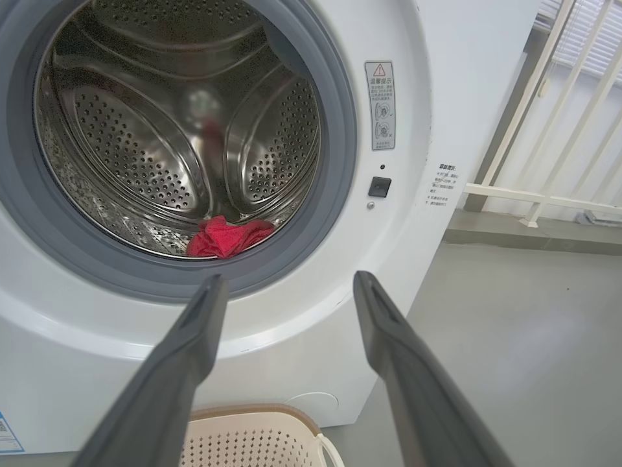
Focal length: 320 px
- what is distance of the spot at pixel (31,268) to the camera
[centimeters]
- It's about 29.0 centimeters away.
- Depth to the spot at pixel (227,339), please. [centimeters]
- About 39.6 centimeters.
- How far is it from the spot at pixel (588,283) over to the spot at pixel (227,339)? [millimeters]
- ~1453 millimeters
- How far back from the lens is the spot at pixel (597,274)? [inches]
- 51.5 inches, roughly.
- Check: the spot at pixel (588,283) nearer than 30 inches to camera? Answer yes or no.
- no
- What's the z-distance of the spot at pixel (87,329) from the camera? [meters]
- I'd estimate 0.338 meters.
